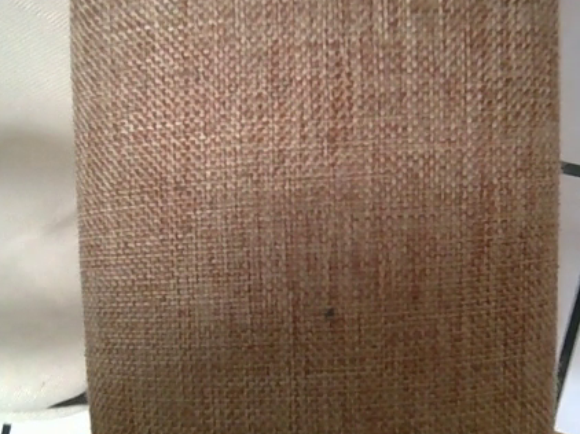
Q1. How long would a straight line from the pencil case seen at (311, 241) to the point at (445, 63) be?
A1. 2.5 cm or so.

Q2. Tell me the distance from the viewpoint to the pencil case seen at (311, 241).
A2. 6.2 cm.

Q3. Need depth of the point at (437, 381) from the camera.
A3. Estimated at 6.1 cm.

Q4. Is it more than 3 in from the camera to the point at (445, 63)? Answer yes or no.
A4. no

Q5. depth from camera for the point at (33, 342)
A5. I'd estimate 19.0 cm.

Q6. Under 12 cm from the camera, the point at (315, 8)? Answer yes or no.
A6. yes

